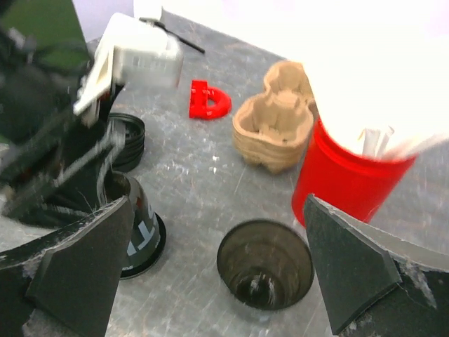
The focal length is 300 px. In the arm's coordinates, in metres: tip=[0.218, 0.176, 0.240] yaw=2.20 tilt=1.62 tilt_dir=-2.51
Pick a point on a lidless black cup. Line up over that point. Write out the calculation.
Lidless black cup: at (264, 266)
Spot straight below the gripper: (218, 331)
Error right in the image ≈ 0.055 m
Error up in the image ≈ 0.071 m
Image right, in the arm's axes = (cos(yaw), sin(yaw)) = (cos(2.20), sin(2.20)) = (-0.589, 0.808)
Image up, in the arm's axes = (-sin(yaw), cos(yaw)) = (-0.808, -0.589)
Move = error right · image right + error up · image up = 0.055 · (-0.589, 0.808) + 0.071 · (-0.808, -0.589) = (-0.090, 0.003) m
Target = tip + move = (0.218, 0.176) + (-0.090, 0.003) = (0.128, 0.179) m
Distance to move = √((-0.090)² + 0.003²) = 0.090 m
Lined up before moving (within 0.02 m)? 0.090 ≥ 0.02, so no
